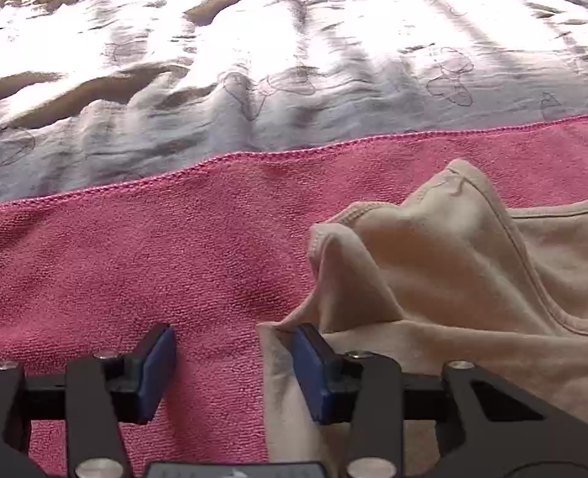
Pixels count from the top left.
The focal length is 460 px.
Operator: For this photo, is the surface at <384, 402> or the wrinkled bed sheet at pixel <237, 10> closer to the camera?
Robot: The surface at <384, 402> is nearer.
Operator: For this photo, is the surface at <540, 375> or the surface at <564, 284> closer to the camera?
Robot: The surface at <540, 375> is nearer.
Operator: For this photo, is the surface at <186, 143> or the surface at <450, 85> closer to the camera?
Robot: The surface at <186, 143> is nearer.
